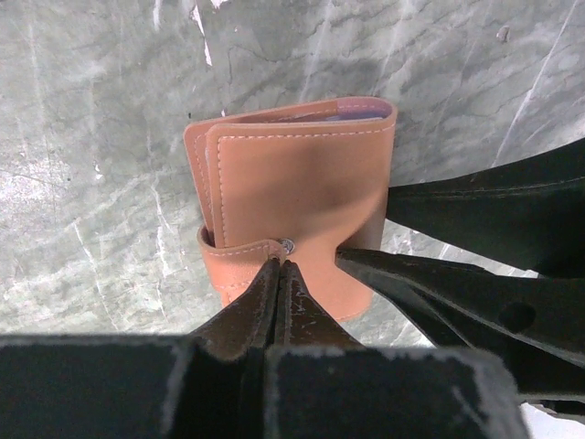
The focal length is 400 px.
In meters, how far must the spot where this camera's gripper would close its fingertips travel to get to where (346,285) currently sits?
0.043

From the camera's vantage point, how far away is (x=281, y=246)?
0.500ft

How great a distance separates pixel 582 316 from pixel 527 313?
0.015m

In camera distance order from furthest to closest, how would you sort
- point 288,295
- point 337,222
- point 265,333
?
point 337,222, point 288,295, point 265,333

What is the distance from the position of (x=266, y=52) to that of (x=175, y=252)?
0.302ft

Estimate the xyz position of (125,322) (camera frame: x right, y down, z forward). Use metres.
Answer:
(-0.080, 0.049, 0.189)

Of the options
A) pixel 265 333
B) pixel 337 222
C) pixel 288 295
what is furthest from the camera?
pixel 337 222

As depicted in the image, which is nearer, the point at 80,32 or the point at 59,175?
the point at 80,32

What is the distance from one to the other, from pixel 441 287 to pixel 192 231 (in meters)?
0.103

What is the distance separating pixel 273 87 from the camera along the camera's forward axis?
0.144m

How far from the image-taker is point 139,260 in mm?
172

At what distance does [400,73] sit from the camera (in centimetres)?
15.4

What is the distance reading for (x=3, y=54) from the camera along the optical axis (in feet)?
0.388

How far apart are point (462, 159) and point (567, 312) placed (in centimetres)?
11.0

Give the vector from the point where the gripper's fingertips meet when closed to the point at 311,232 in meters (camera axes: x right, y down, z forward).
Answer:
(0.011, -0.013, 0.004)

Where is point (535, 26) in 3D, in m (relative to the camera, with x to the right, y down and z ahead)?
(0.099, -0.078, 0.157)

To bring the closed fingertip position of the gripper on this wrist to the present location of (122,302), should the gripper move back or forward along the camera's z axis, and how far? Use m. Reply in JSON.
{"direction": "forward", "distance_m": 0.033}

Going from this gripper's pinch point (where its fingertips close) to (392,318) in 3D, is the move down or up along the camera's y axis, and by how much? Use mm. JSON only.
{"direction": "down", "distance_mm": 43}

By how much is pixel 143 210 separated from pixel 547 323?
0.141 m

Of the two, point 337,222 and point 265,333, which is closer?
point 265,333

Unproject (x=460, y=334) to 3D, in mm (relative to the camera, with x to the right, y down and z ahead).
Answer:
(58, 40, 135)

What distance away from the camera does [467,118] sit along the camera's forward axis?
174mm

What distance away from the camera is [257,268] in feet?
0.501

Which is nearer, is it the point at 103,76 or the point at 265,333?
the point at 265,333

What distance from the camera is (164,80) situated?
13.4 cm

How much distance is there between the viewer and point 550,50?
0.543 feet
